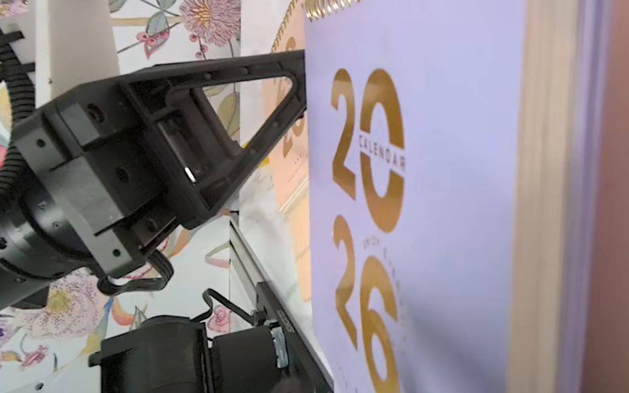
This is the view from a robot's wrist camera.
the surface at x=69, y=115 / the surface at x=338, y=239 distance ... 10.2 centimetres.
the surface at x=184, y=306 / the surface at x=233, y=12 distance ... 42.7 centimetres.
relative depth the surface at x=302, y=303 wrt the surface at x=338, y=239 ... 27.7 centimetres.
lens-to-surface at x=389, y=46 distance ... 10.0 centimetres.
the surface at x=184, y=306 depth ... 78.7 centimetres.
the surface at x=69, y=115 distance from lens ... 17.9 centimetres.
